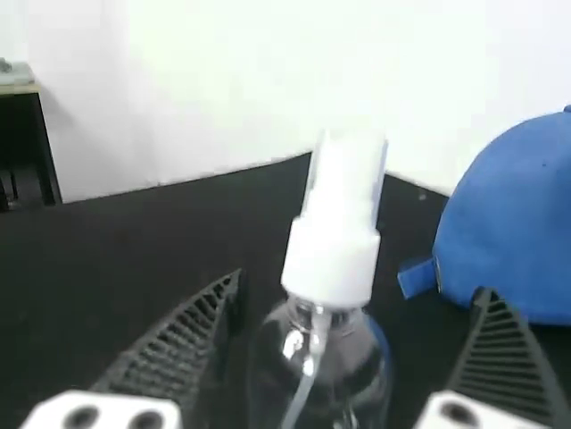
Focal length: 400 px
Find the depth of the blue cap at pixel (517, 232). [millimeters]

around 241 mm

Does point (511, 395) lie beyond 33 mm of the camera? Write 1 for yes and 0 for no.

1

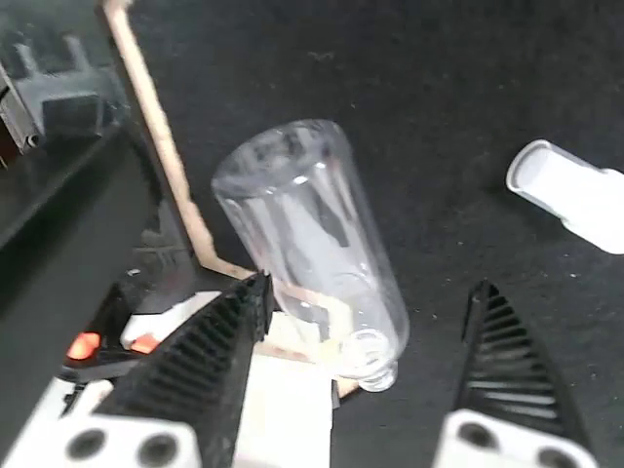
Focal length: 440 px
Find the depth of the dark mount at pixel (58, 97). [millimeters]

around 145 mm

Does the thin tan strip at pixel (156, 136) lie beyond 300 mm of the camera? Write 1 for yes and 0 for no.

0

